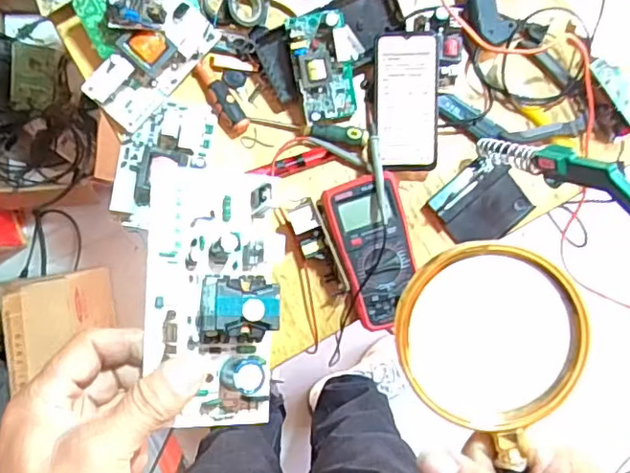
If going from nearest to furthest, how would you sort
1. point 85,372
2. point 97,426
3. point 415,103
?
1. point 97,426
2. point 85,372
3. point 415,103

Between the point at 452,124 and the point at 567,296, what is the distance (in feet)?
1.62

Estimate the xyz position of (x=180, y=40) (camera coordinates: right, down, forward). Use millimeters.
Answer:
(-160, -232, 708)

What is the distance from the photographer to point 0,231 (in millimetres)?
1221

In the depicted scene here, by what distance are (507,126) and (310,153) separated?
10.07 inches

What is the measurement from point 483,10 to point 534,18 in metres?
0.09

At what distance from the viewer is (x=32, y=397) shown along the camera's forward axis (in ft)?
0.96

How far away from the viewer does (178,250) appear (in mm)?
342

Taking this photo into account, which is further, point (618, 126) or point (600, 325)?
point (600, 325)

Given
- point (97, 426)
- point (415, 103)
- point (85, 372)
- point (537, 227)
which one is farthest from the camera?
point (537, 227)

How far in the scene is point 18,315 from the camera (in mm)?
913

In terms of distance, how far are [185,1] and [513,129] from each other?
0.43 m

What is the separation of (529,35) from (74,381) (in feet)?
2.18

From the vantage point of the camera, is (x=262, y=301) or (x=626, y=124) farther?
(x=626, y=124)

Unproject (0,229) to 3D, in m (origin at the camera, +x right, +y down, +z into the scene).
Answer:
(-0.642, -0.015, 1.218)

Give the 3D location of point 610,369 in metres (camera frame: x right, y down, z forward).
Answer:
(0.677, 0.304, 1.366)

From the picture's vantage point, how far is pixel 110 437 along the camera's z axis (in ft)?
0.90

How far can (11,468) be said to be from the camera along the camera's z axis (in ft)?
0.88

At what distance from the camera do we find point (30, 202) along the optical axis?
1084 millimetres

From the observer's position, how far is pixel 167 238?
0.34 meters

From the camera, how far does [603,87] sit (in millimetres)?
716

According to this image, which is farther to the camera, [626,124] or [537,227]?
[537,227]

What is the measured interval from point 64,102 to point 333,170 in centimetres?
68.7
